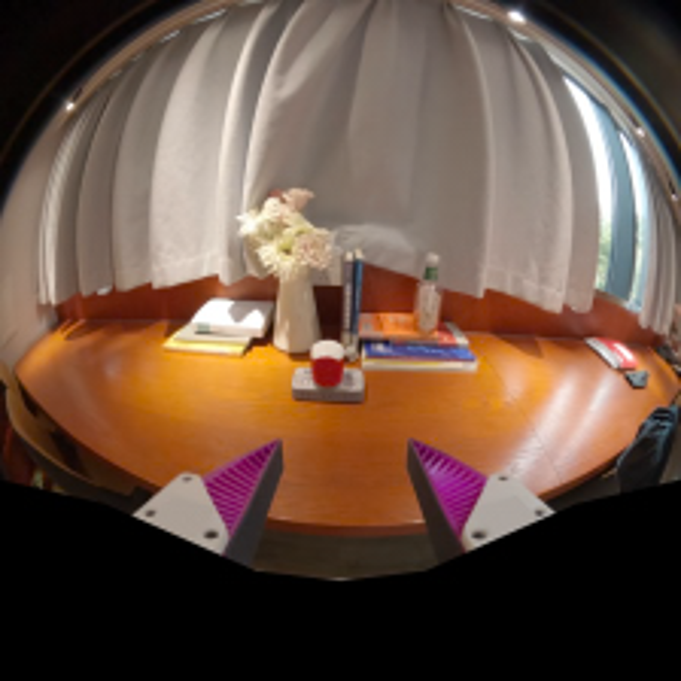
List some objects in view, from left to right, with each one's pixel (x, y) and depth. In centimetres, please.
1. white book: [186, 332], 69.3 cm
2. white book: [220, 314], 70.1 cm
3. yellow book: [223, 348], 64.6 cm
4. flower bouquet: [278, 235], 52.3 cm
5. white flower vase: [296, 317], 63.5 cm
6. red and white cup: [326, 357], 46.1 cm
7. gray box: [351, 387], 49.8 cm
8. blue book: [372, 348], 64.4 cm
9. orange book: [372, 326], 69.0 cm
10. clear plastic bottle: [427, 308], 61.7 cm

